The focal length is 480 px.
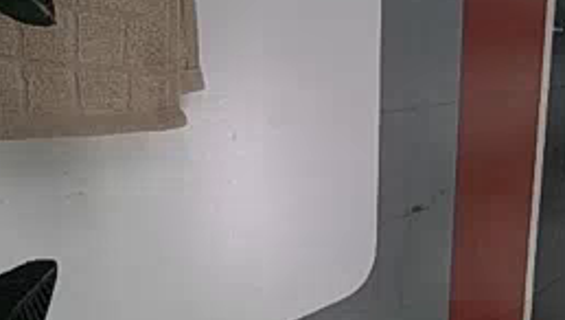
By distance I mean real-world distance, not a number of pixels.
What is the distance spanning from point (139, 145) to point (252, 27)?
11.5 centimetres

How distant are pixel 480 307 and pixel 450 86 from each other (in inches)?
47.30

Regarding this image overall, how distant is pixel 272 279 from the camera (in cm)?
37.7

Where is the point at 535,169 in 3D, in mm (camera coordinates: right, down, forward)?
(1382, 51, 2733)

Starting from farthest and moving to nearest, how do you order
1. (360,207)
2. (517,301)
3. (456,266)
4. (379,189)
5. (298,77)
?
(517,301)
(456,266)
(379,189)
(360,207)
(298,77)

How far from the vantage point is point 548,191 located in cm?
290.8

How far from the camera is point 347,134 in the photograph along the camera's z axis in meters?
0.407

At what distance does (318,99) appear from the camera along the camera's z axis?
37.9 centimetres

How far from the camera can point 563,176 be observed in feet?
10.023

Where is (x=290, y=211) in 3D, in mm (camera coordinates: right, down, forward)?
(5, 40, 377)

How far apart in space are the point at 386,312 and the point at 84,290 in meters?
1.820

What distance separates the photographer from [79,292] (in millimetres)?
274

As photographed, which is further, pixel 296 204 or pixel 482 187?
pixel 482 187

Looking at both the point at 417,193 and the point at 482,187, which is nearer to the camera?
the point at 417,193

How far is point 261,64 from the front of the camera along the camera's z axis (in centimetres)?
33.7

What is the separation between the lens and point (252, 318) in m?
0.369

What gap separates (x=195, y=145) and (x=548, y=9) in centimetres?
280.5

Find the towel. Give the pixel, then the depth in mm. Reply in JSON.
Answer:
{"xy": [25, 77], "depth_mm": 227}
